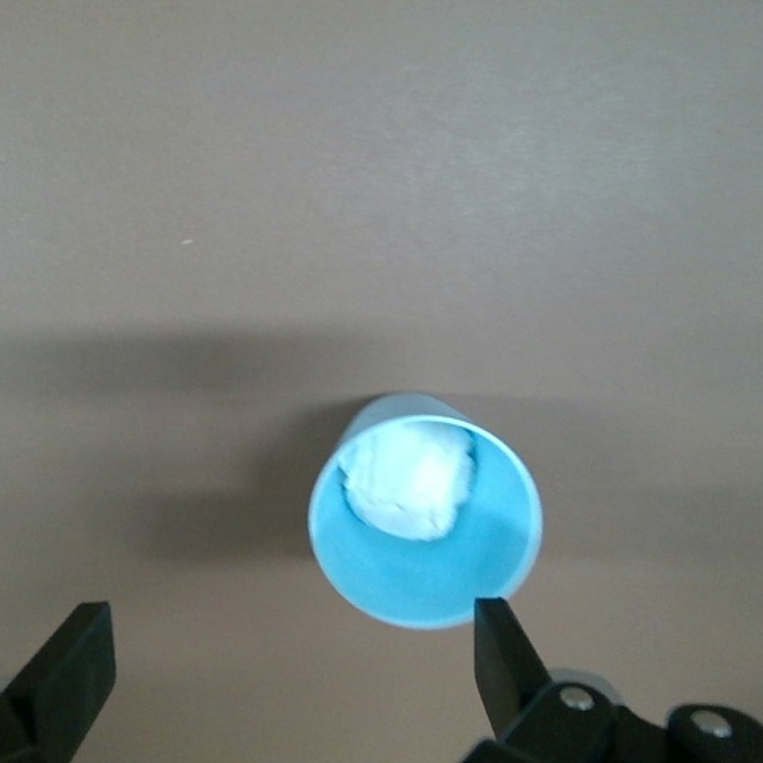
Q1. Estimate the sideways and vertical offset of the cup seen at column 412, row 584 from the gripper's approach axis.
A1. 0.041 metres to the right / 0.025 metres down

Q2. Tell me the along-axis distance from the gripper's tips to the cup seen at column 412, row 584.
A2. around 0.067 metres

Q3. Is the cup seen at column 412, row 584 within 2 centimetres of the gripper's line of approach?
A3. no

